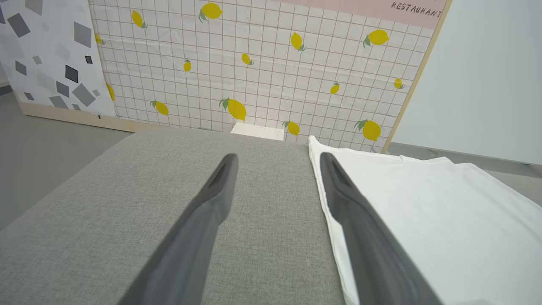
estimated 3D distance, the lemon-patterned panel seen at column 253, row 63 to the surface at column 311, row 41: 226 mm.
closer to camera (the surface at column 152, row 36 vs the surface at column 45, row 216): The surface at column 45, row 216.
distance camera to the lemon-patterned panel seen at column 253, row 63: 807 mm.
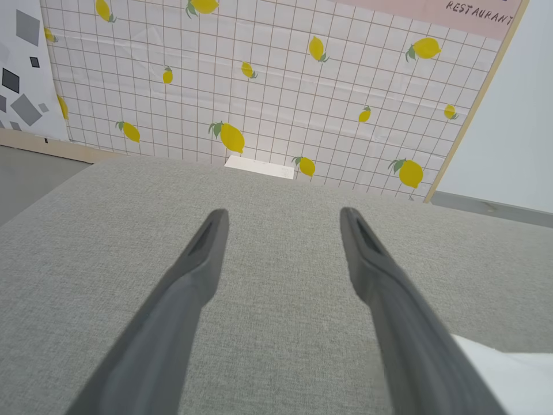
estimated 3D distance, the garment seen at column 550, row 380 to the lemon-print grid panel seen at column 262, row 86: 817 mm.
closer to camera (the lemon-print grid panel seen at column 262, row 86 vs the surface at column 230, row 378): The surface at column 230, row 378.
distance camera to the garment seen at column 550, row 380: 210 mm.
